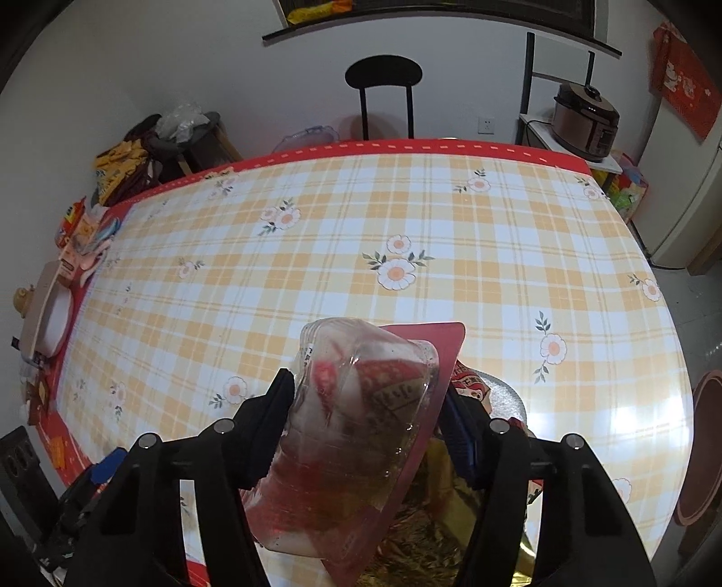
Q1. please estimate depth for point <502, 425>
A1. It's roughly 73mm from the lens.

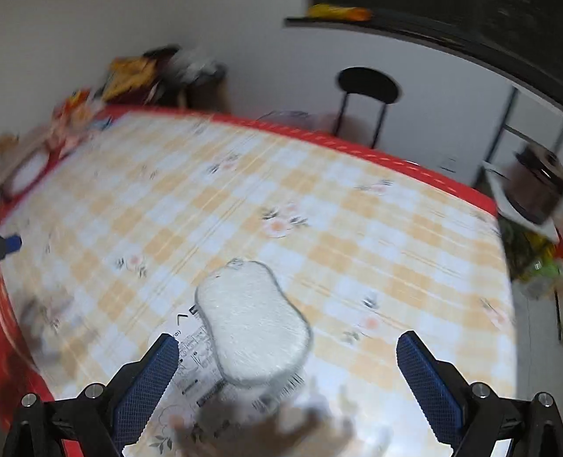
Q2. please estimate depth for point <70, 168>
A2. It's roughly 570mm from the lens.

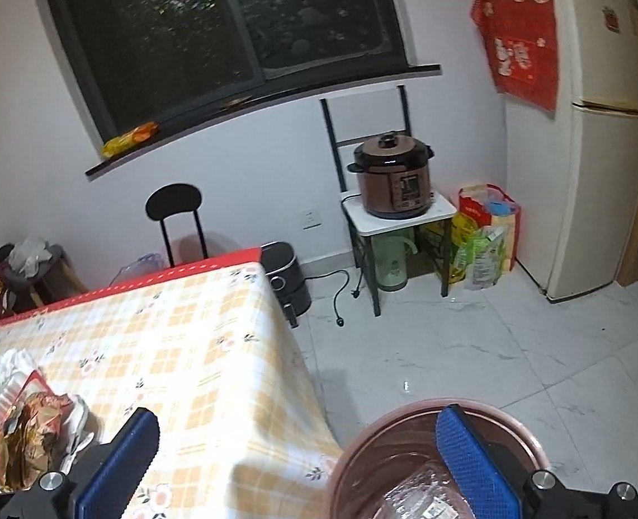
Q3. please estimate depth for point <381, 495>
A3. It's roughly 398mm from the lens.

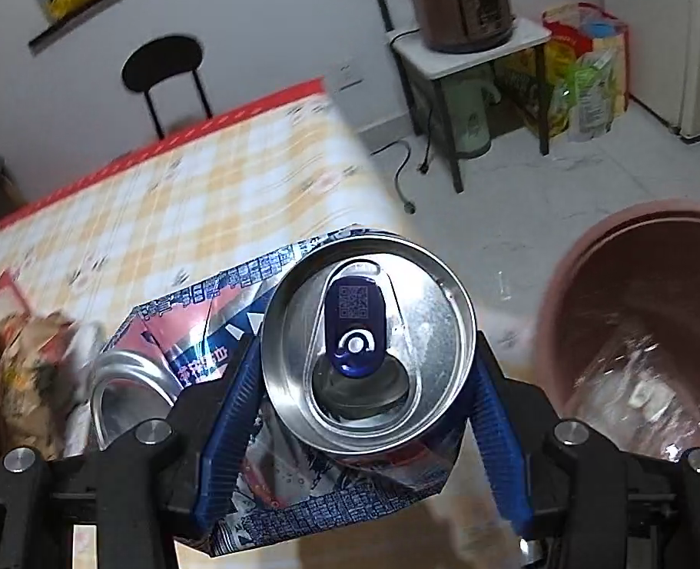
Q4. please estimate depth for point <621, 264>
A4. It's roughly 364mm from the lens.

